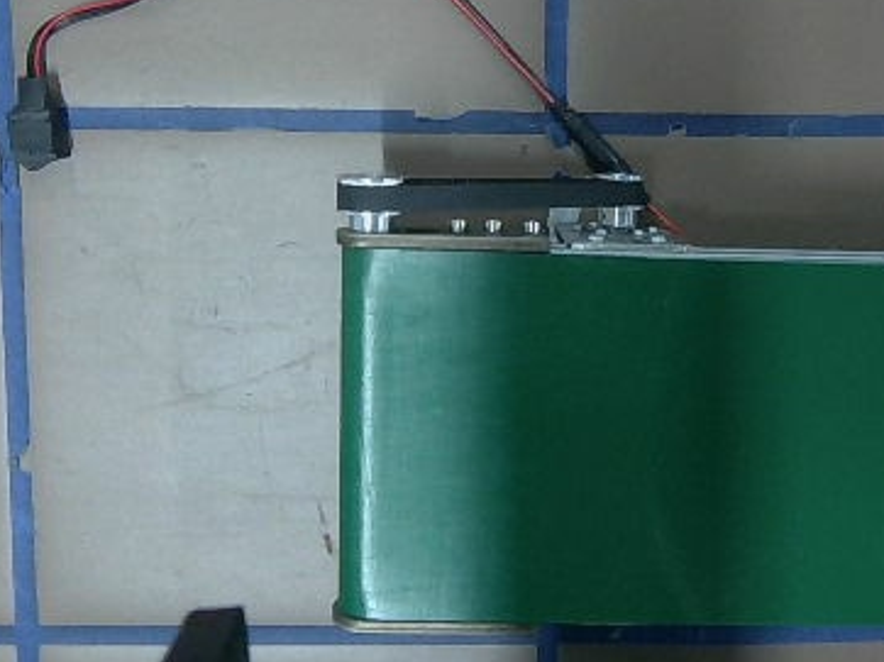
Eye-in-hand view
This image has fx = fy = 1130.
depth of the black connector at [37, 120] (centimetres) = 47.4
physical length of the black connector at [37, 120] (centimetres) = 3.8
